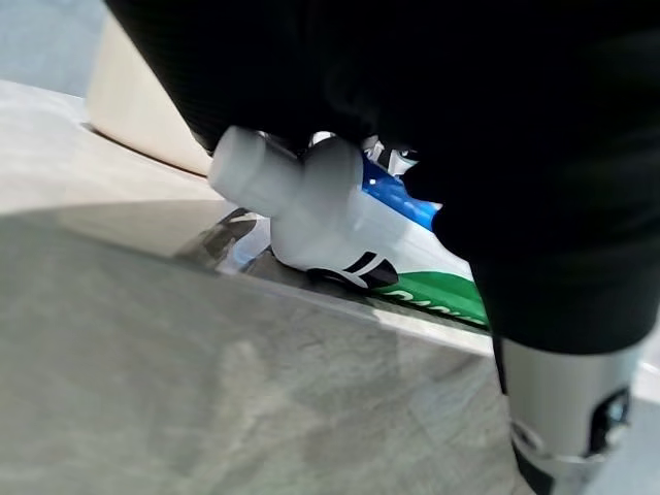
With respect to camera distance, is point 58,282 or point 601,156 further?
point 58,282

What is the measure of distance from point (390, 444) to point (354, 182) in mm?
130

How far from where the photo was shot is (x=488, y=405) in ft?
0.554

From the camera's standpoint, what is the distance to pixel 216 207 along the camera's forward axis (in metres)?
0.162

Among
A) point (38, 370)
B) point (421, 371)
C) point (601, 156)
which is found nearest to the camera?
point (601, 156)

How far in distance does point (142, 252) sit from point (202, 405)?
0.200ft

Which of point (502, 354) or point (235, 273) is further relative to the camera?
point (235, 273)

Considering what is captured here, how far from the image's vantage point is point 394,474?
16.8 centimetres

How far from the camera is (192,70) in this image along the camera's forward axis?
0.220ft

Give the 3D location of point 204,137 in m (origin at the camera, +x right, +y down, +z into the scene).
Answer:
(-0.038, -0.037, 0.094)

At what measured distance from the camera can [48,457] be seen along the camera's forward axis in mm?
105

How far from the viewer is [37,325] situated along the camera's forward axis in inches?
3.57

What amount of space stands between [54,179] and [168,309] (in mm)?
60

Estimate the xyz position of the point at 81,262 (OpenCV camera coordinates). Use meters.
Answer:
(-0.069, -0.001, 0.089)

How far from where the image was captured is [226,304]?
0.106 meters

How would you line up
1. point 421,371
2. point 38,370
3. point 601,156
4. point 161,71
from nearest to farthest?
point 601,156 < point 161,71 < point 38,370 < point 421,371

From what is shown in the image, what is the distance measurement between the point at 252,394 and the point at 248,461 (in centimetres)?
3.4

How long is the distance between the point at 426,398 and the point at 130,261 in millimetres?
135

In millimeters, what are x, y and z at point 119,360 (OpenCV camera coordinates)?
(-68, 30, 102)

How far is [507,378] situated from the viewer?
8.4 centimetres

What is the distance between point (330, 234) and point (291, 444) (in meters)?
0.096

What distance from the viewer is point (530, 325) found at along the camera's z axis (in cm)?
6.6

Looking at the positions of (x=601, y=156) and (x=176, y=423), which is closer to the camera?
(x=601, y=156)
